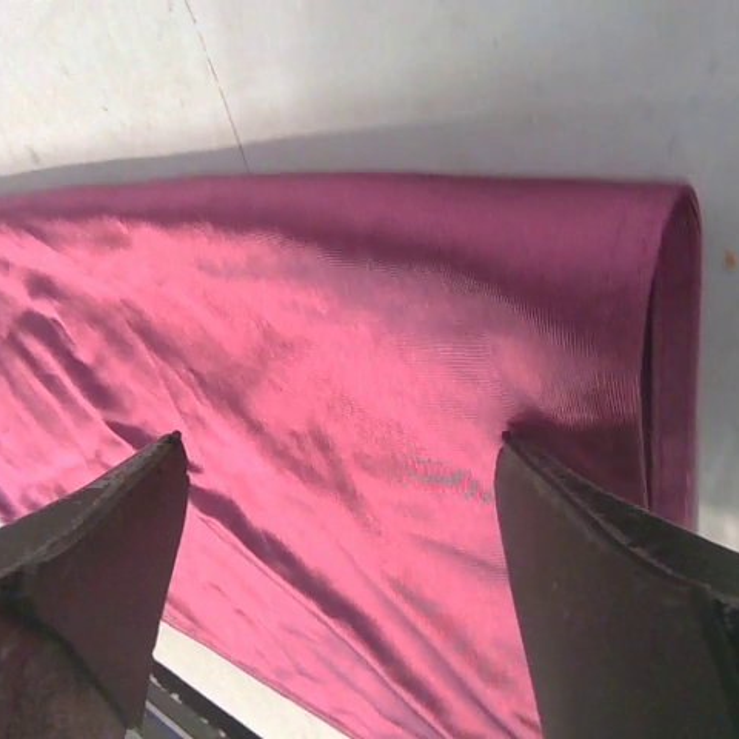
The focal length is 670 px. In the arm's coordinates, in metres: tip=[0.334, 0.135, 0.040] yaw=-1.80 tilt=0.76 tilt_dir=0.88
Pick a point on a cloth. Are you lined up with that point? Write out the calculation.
Cloth: at (339, 322)
Going straight down, the gripper lands at: (405, 396)
Gap right in the image ≈ -0.020 m
Gap up in the image ≈ 0.015 m
Image right, in the arm's axes = (cos(yaw), sin(yaw)) = (cos(-1.80), sin(-1.80)) = (-0.227, -0.974)
Image up, in the arm's axes = (-sin(yaw), cos(yaw)) = (0.974, -0.227)
Move = gap right * image right + gap up * image up = -0.020 * (-0.227, -0.974) + 0.015 * (0.974, -0.227) = (0.019, 0.016) m
Goal = tip + move = (0.334, 0.135) + (0.019, 0.016) = (0.353, 0.151) m
Length of the move = sqrt(0.019^2 + 0.016^2) = 0.025 m
Lined up (within 0.02 m)? 0.025 >= 0.02, so no
